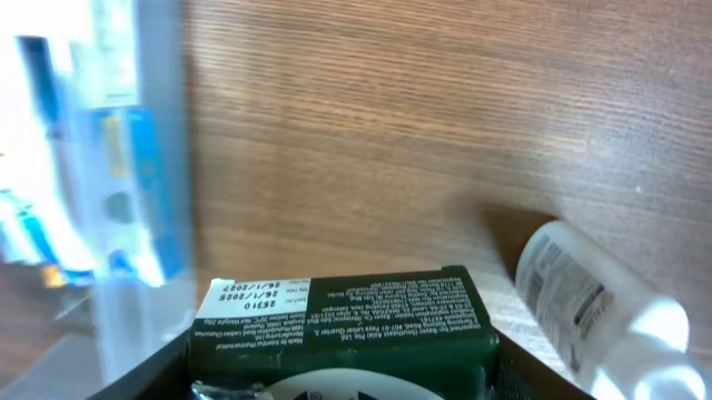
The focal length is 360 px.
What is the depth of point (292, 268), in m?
0.26
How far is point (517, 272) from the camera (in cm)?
24.2
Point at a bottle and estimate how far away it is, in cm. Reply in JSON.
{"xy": [614, 323], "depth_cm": 15.3}
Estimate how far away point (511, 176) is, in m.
0.23
